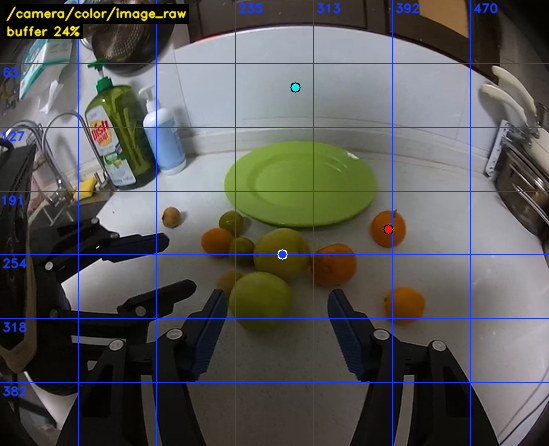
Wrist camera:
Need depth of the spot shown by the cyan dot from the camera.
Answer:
roughly 314 mm
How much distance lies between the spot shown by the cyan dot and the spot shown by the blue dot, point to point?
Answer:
roughly 318 mm
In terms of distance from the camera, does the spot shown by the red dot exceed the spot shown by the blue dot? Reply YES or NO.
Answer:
YES
